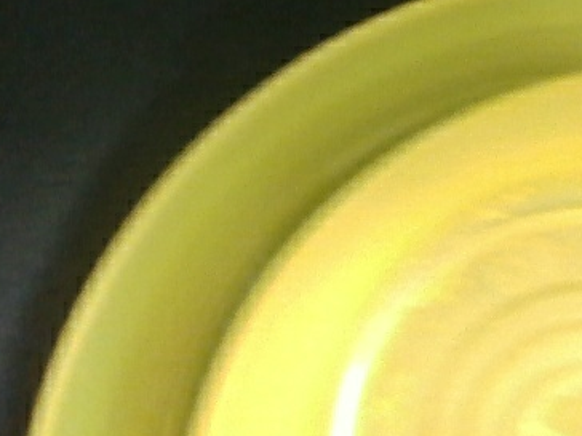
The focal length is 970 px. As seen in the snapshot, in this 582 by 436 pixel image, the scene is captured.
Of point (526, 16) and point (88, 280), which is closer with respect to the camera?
point (526, 16)

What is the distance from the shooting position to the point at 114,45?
175 mm

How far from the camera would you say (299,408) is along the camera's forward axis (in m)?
0.155

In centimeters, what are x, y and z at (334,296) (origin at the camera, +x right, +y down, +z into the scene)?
(0.7, 1.2, 15.0)

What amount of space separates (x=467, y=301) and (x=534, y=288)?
0.46 inches

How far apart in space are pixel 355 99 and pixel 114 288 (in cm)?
4.9

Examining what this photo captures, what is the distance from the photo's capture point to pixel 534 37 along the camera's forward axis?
6.13 inches

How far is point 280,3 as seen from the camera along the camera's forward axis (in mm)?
172

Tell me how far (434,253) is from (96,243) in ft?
0.199

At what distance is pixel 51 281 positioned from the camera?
0.587ft

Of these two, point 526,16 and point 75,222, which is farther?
point 75,222

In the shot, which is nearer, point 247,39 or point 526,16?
point 526,16

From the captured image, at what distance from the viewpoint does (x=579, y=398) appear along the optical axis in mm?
165

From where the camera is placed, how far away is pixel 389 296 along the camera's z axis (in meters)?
0.162

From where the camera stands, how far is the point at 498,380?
166 millimetres

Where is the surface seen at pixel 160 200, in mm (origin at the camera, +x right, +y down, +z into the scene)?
(-20, -3, 155)

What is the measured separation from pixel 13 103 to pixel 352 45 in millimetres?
65

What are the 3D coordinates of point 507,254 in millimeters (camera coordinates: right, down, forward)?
(37, 6, 164)

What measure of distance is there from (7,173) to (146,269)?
0.036 m

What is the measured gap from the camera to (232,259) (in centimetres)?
17.0

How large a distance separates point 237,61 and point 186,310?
1.76 inches
